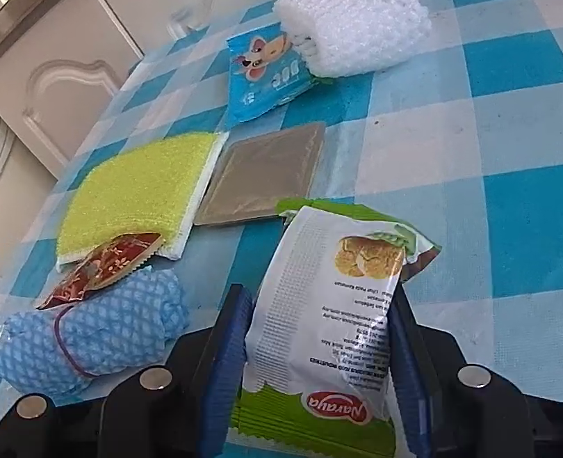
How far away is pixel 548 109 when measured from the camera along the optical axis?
162mm

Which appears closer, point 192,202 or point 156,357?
point 156,357

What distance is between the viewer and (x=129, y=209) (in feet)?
0.782

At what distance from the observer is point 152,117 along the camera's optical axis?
1.199ft

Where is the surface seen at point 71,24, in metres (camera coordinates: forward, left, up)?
(0.516, 0.313, 0.284)

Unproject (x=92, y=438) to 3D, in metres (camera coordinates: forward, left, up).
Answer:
(0.070, 0.037, -0.040)

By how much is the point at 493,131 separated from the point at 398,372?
13.0cm

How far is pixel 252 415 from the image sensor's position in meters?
0.112

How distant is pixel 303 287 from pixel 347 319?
0.56 inches

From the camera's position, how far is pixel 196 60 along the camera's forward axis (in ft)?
1.360

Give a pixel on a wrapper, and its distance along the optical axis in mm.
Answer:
[332,319], 104 mm

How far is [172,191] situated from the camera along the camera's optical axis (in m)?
0.229

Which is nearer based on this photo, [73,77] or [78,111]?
[73,77]

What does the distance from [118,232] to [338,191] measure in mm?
125

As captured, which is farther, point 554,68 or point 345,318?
point 554,68

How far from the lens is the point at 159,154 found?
260 millimetres

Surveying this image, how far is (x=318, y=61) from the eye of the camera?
0.224 m

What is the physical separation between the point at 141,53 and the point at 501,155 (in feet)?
1.719
